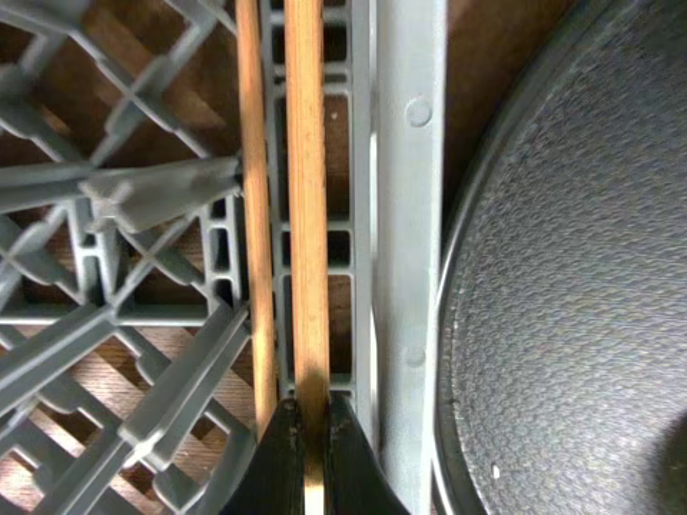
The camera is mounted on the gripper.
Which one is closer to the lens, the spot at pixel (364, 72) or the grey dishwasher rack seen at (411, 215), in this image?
The grey dishwasher rack seen at (411, 215).
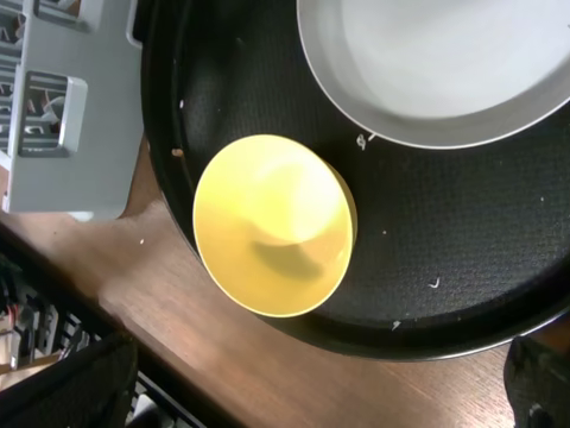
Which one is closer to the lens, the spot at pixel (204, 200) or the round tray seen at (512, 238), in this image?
The round tray seen at (512, 238).
